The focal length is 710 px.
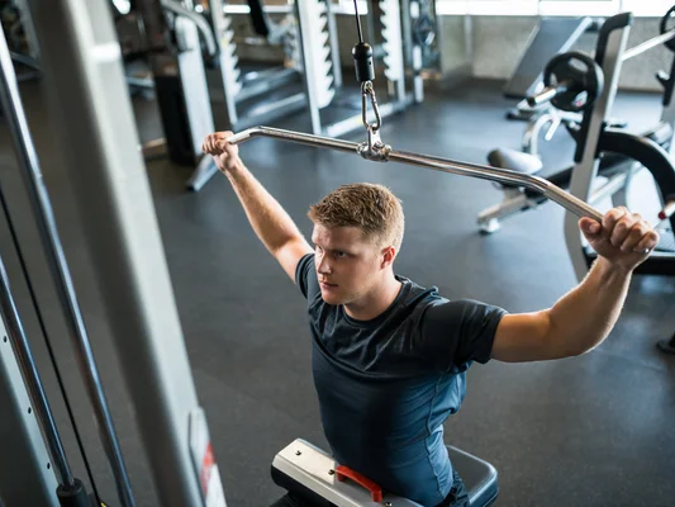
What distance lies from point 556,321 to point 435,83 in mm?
6083

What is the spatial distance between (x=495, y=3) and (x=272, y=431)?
5583 millimetres

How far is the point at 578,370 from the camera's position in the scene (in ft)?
8.95

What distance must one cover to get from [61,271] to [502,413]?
1975mm

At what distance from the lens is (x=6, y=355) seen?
1.46 meters

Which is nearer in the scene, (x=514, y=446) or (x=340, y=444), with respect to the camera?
(x=340, y=444)

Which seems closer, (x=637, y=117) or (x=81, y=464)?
(x=81, y=464)

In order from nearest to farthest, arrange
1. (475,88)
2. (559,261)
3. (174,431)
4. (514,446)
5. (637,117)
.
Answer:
(174,431) → (514,446) → (559,261) → (637,117) → (475,88)

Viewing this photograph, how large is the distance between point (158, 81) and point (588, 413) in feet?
13.1

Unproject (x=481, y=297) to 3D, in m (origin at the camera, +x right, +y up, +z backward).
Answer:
(0.67, -0.20, -3.26)

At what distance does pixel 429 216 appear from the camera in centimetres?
415

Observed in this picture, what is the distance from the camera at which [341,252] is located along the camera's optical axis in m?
1.38

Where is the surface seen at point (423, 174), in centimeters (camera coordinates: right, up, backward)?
(58, 54, -479)

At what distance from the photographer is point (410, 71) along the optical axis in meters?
6.57

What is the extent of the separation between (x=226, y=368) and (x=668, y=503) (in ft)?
5.57

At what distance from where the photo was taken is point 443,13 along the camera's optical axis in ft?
22.7

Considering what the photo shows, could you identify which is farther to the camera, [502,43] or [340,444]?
[502,43]

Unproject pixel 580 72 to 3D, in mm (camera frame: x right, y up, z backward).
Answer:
(940, 698, -2725)

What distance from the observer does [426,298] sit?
56.7 inches

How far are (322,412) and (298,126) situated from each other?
182 inches

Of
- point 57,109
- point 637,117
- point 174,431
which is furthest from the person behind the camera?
point 637,117

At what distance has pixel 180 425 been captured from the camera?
0.64 meters

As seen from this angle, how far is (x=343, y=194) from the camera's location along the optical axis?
1401 mm
